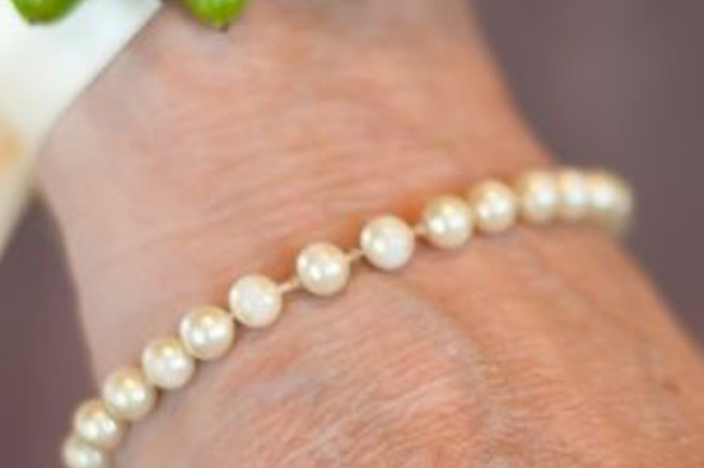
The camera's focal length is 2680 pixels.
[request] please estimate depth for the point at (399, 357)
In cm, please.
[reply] 30.5
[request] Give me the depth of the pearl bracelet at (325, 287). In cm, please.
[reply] 30.7
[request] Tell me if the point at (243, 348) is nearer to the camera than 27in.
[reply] yep
